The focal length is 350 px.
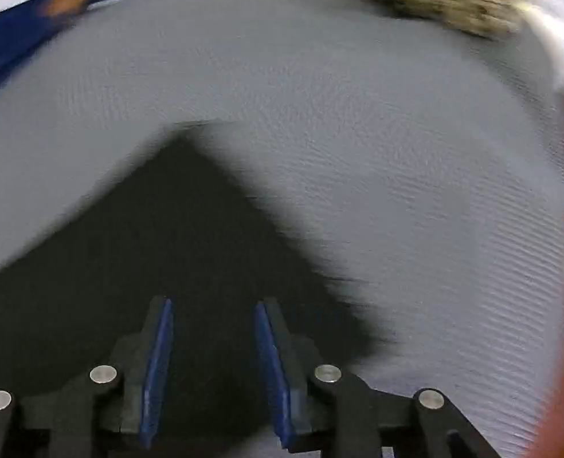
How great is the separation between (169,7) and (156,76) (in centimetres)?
14.2

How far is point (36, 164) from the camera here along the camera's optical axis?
25.2 centimetres

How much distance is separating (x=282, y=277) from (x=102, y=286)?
11.0 cm

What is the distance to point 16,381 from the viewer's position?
6.52 inches

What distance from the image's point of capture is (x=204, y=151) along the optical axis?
0.24m

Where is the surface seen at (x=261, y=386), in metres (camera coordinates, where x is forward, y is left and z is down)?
(0.166, 0.008, 0.080)

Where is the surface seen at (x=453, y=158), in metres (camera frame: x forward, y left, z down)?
(0.221, -0.120, -0.046)

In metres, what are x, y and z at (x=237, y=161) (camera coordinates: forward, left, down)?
(0.231, 0.029, -0.045)

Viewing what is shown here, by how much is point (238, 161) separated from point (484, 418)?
0.22 m

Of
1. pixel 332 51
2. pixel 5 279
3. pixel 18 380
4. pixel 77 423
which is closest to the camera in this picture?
pixel 77 423

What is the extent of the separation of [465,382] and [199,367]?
14.5cm

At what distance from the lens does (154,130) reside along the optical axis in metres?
0.25

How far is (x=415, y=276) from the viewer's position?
18.9cm

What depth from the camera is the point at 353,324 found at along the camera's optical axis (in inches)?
7.05

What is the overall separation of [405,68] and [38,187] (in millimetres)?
323

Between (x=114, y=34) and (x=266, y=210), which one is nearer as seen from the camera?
(x=266, y=210)

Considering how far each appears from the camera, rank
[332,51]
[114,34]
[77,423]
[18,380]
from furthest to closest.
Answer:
[114,34]
[332,51]
[18,380]
[77,423]

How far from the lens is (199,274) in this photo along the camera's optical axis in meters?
0.20

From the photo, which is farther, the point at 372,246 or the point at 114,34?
the point at 114,34

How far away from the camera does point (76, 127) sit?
0.873 feet

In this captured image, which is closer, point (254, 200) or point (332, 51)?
point (254, 200)

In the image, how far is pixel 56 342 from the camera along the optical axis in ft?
0.59

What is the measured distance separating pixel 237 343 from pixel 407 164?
152 millimetres
